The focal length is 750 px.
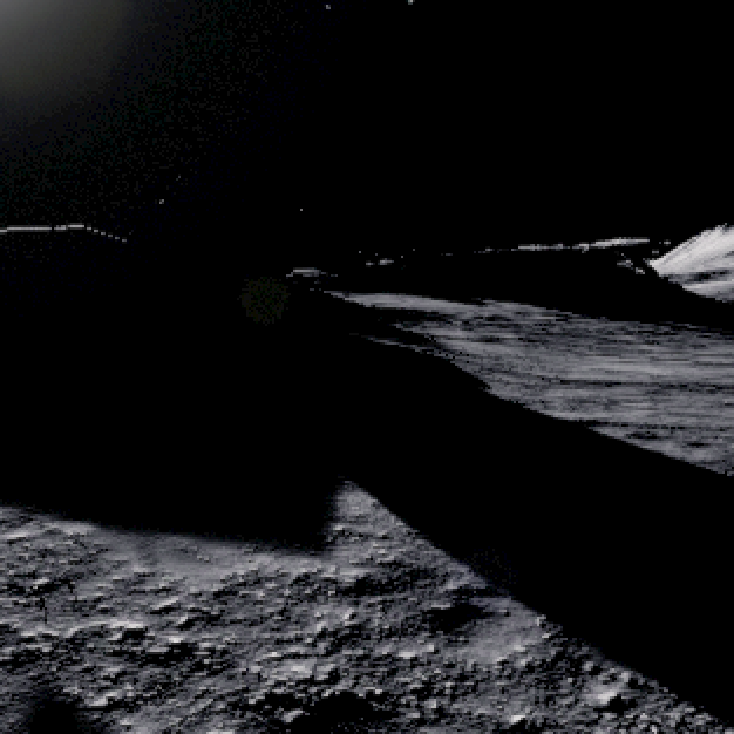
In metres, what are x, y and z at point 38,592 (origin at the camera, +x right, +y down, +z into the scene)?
(-2.05, 1.41, 4.54)

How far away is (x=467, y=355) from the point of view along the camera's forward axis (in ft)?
53.9

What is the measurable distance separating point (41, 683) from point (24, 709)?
216 millimetres

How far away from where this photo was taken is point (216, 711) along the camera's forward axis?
3.43 m

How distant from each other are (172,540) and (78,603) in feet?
3.64

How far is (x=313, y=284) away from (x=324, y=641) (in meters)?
41.9

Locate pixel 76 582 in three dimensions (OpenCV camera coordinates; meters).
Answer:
(-1.87, 1.40, 4.69)

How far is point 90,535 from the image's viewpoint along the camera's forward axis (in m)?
5.48

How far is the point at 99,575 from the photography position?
4809 mm

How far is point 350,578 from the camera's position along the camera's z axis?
16.5ft

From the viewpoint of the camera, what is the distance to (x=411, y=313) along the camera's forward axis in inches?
1088

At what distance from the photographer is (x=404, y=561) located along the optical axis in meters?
5.36

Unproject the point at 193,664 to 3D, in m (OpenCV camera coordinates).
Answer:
(-0.92, 1.58, 3.82)

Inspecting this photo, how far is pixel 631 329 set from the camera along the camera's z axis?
28.0m

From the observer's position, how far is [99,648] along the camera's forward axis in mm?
3928
